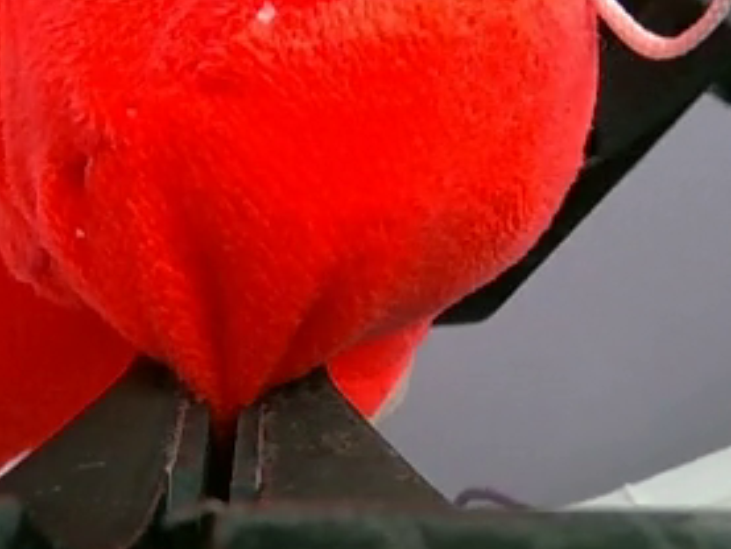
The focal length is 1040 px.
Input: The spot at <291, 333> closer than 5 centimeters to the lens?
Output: no
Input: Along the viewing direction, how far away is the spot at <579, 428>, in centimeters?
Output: ~80.7 centimeters
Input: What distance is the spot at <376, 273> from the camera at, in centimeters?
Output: ~10.3 centimeters
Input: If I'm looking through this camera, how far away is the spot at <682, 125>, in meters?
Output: ~0.732 meters
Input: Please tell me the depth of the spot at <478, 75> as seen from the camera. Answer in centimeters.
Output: ~10.3 centimeters
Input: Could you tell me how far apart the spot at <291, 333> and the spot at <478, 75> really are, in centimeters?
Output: ~3.2 centimeters
